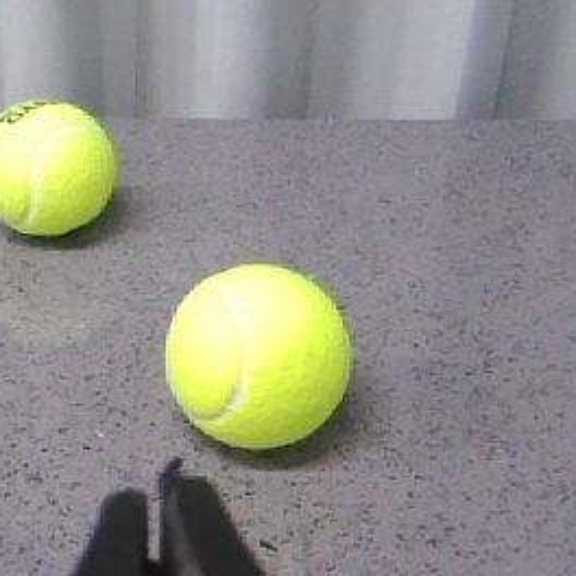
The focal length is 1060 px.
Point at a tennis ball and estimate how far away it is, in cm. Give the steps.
Location: (258, 334)
Endpoints: (166, 356), (350, 356)
Span in the image = 350 − 166 = 184 px
Real span ≈ 6.5 cm
Distance from the camera = focal length × real span ÷ span in the image = 1060 × 6.5 ÷ 184 = 37.4 cm
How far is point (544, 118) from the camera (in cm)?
70.7
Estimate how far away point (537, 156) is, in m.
0.639
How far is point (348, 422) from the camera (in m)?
0.411
